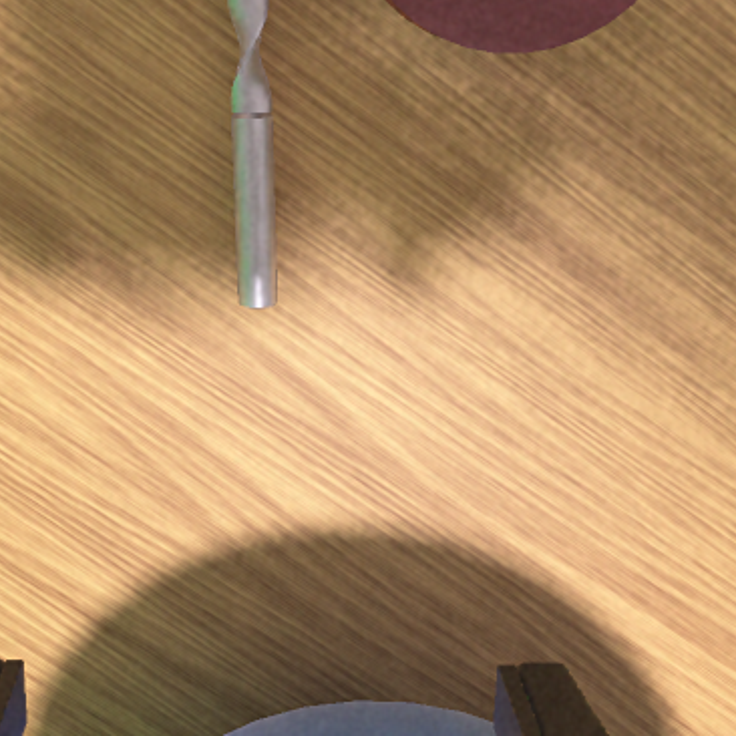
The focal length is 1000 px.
**am i left of the surface at x=485, y=602**
Yes

**Tell me if the tool tip is pointed at the drill bit near x=250, y=85 with no more than 4 cm of miss.**
No

**do i go right to grab the surface at x=539, y=105?**
Yes

**Estimate the distance from the camera to the drill bit near x=250, y=85. I need it in cm. Round it. Answer in a sentence.**
The image puts the drill bit near x=250, y=85 at a depth of 21 cm.

**Say the depth of the surface at x=539, y=105. I need it in cm. Round it. Answer in a sentence.**
Seen from the camera, the surface at x=539, y=105 lies at a depth of 21 cm.

**In the robot's wrist image, does the tool tip move up or down to aim at the surface at x=539, y=105? Answer in a sentence.**
In the camera picture, the jaws need to travel toward the surface at x=539, y=105 by going up.

